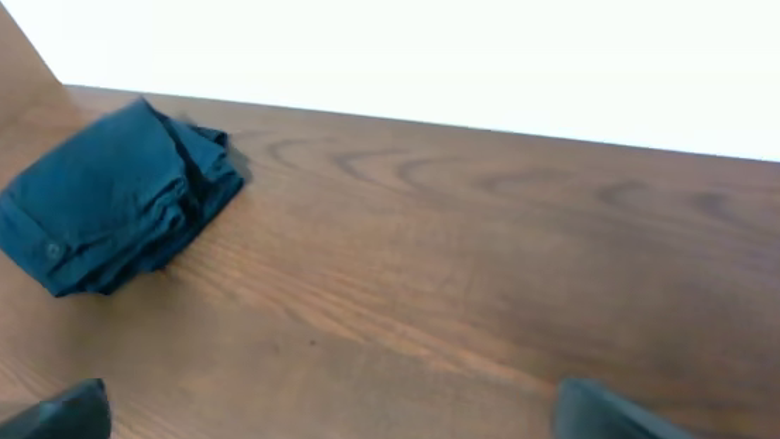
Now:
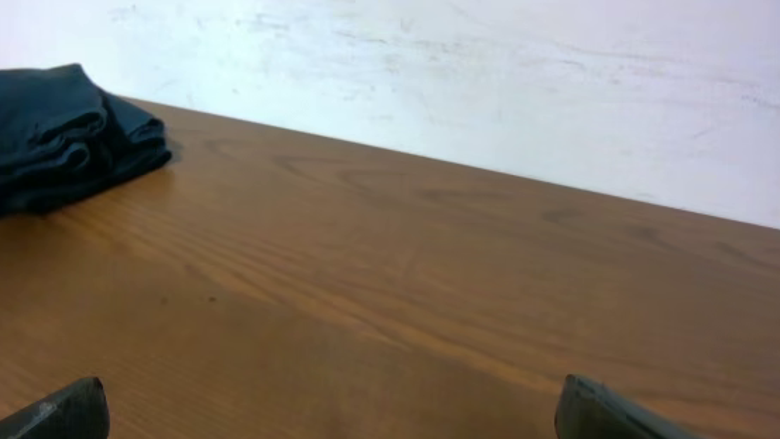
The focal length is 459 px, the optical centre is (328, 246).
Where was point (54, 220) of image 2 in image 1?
[172, 273]
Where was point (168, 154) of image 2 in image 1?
[241, 180]
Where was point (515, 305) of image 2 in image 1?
[563, 317]
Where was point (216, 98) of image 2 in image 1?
[265, 90]
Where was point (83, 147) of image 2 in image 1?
[178, 210]
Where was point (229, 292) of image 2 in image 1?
[324, 334]
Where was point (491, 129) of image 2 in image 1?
[543, 100]
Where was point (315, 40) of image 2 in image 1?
[350, 34]
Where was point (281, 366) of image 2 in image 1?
[375, 402]
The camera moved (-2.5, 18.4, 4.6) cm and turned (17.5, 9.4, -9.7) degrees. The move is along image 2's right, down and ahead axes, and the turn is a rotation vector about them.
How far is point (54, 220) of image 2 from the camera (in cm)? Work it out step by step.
Match in image 1: (172, 273)
Lens distortion: small
With the camera's turn undone = (172, 273) rotated by (-17.5, -9.4, 9.7) degrees = (53, 390)
Disparity in y = 390 - 220 = 170 px
Pixels from centre = 390 - 246 = 144 px
Depth = (focal length * move down - pixels from centre * move ahead) / disparity = (459 * 18.4 - 144 * 4.6) / 170 = (8445.6 - 662.4) / 170 = 7783.2 / 170 = 45.8 cm
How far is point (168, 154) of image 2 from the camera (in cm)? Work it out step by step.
Match in image 1: (241, 180)
Lens distortion: small
With the camera's turn undone = (241, 180) rotated by (-17.5, -9.4, 9.7) degrees = (161, 300)
Disparity in y = 300 - 154 = 146 px
Pixels from centre = 300 - 246 = 54 px
Depth = (focal length * move down - pixels from centre * move ahead) / disparity = (459 * 18.4 - 54 * 4.6) / 146 = (8445.6 - 248.4) / 146 = 8197.2 / 146 = 56.1 cm
